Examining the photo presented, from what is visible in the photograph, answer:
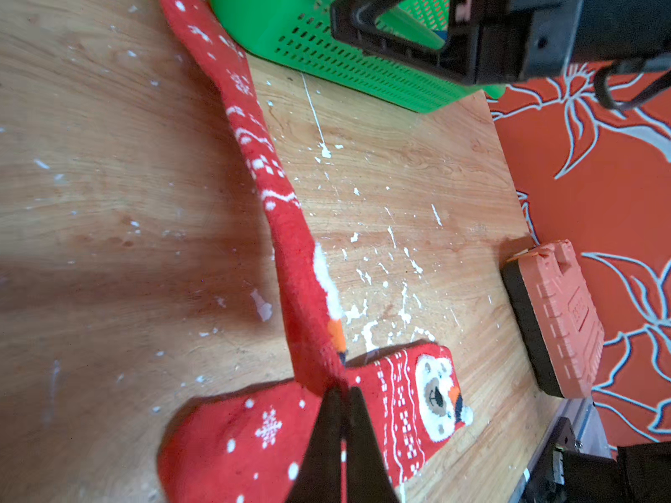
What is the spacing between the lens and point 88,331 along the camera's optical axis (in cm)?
12.4

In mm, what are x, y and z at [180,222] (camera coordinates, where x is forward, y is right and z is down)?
(158, -86, -15)

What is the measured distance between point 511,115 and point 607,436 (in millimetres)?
678

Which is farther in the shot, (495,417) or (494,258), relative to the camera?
(494,258)

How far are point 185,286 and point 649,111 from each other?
0.784 m

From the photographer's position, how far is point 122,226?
0.461 feet

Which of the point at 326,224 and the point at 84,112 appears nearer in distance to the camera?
the point at 84,112

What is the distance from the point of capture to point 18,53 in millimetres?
131

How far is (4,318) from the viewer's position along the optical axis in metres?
0.110

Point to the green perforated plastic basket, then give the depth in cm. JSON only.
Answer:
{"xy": [347, 66], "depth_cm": 25.1}

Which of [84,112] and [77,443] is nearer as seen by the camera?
[77,443]

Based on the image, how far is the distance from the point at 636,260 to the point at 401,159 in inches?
21.35

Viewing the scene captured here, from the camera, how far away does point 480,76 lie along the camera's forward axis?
4.68 inches

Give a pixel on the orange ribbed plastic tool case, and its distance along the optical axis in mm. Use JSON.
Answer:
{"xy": [560, 314], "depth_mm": 384}

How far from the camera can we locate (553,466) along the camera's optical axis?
362 mm

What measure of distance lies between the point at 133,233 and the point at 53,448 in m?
0.085

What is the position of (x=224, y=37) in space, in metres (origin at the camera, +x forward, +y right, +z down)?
(0.198, -0.079, -0.142)

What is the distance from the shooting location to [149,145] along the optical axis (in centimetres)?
15.7

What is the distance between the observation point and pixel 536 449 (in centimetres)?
35.7
